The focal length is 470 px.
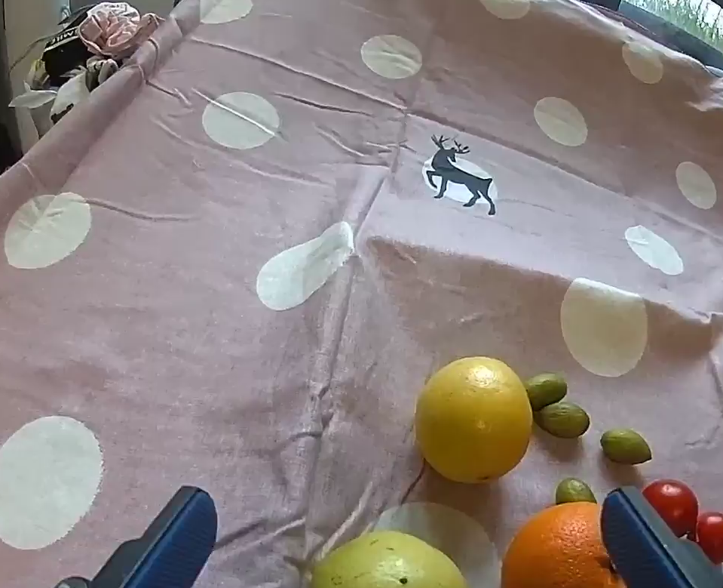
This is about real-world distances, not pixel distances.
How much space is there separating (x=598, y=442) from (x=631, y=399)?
0.045 m

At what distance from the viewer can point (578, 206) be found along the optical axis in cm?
39.8

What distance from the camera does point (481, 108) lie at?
45.1cm

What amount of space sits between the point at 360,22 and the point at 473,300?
0.379 metres

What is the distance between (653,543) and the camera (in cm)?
7.0

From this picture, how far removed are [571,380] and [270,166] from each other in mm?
271

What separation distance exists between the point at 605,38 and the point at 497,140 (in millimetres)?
256

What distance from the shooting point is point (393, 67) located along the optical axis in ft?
1.478

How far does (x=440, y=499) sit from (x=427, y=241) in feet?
0.502

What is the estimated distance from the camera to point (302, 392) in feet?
0.612

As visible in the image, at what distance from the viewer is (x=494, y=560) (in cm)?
16.5

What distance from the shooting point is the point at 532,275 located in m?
0.268

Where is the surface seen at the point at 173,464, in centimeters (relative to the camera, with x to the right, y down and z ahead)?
(-8.3, 7.0, 17.9)

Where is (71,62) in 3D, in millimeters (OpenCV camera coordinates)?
(-417, -341, 502)

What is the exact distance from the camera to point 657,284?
33.4cm

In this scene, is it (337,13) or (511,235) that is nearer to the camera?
(511,235)

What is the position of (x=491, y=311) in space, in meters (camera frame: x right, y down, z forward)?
(0.074, 0.009, 0.257)

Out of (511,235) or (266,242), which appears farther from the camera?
(511,235)

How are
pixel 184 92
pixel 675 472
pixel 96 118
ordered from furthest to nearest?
pixel 184 92 > pixel 96 118 > pixel 675 472

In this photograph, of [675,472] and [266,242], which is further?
[266,242]

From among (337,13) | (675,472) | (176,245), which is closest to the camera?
(675,472)

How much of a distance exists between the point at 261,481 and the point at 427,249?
0.541 feet

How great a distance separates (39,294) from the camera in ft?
0.772
